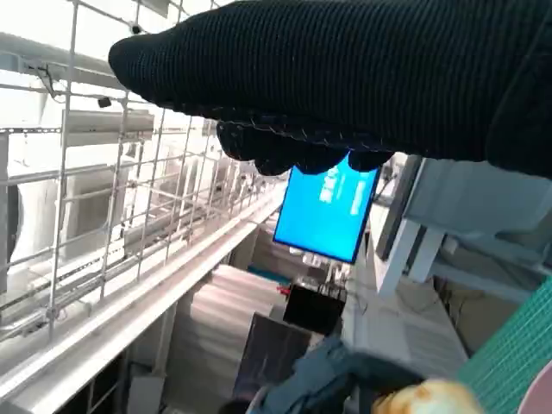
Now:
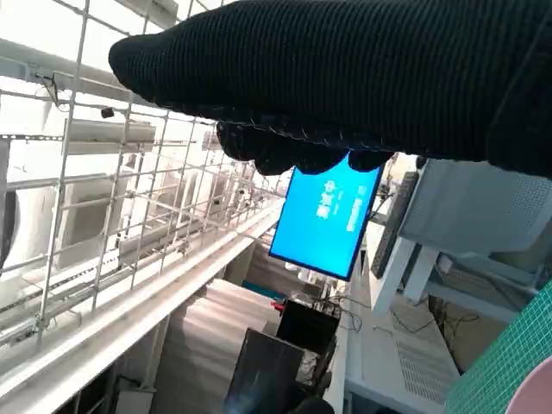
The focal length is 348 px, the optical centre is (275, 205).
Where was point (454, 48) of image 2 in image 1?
on the gripper
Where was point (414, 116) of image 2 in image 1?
on the gripper
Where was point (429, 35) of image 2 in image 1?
on the gripper
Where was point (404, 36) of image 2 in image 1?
on the gripper
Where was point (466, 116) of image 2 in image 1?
on the gripper
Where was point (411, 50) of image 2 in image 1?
on the gripper
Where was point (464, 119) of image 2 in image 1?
on the gripper
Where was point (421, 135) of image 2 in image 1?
on the gripper
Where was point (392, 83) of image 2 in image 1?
on the gripper
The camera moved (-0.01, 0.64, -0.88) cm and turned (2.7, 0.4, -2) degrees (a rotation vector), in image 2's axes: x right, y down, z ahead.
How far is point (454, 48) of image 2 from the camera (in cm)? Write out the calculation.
Match in image 1: it moves with the camera, so can't triangulate
Depth by eye ≈ 5.3 cm
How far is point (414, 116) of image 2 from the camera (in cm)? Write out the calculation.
Match in image 1: it moves with the camera, so can't triangulate
Depth by eye ≈ 5.8 cm
